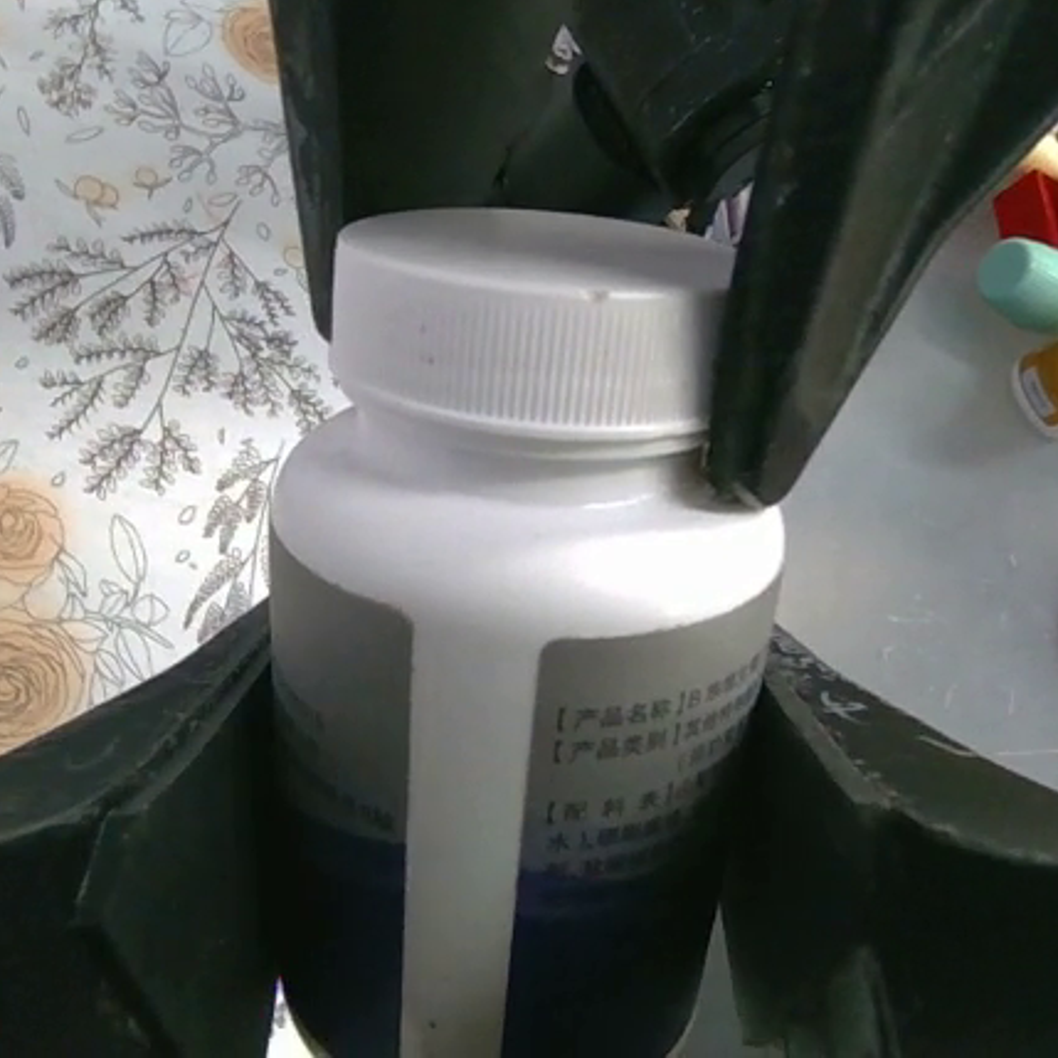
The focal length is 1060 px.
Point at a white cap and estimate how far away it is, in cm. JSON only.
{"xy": [526, 319], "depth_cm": 8.1}
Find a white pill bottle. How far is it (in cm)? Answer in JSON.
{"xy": [526, 583], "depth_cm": 8.4}
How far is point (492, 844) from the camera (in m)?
0.09
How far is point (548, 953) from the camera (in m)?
0.10
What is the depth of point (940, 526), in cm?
49.5
